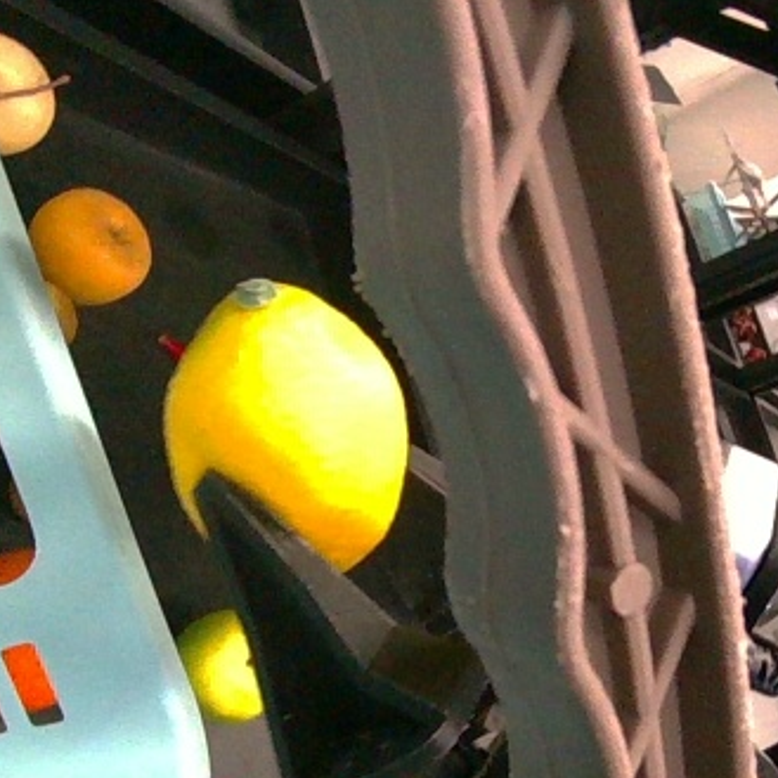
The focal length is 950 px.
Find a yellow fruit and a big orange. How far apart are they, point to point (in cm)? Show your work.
Yellow fruit: at (282, 443), depth ~ 19.8 cm
Big orange: at (88, 235), depth ~ 63.7 cm
Gap in the image plane ~ 30.1 cm
Depth gap = 63.7 - 19.8 = 43.9 cm
Distance = sqrt(gap in the image plane**2 + depth gap**2) = sqrt(30.1**2 + 43.9**2) = 53.2 cm
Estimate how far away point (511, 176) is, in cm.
6.3
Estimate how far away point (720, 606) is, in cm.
6.8
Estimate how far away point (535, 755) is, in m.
0.065
